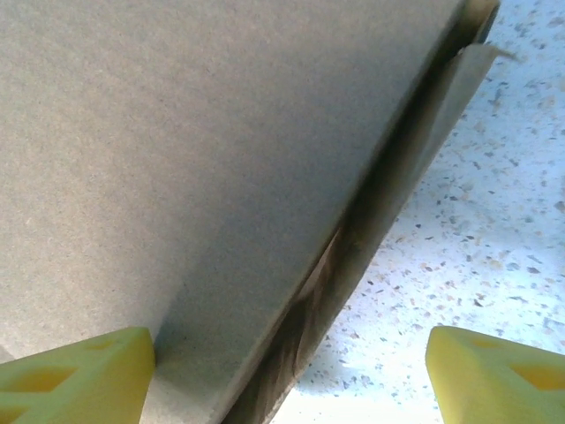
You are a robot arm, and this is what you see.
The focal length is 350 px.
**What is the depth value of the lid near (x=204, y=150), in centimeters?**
9 centimeters

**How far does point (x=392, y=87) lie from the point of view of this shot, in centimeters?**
8 centimeters

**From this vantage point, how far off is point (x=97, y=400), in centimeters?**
7 centimeters

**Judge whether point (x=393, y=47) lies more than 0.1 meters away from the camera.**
Nope

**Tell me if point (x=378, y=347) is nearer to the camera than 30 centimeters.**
Yep

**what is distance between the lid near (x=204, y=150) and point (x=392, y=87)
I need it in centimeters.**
5 centimeters

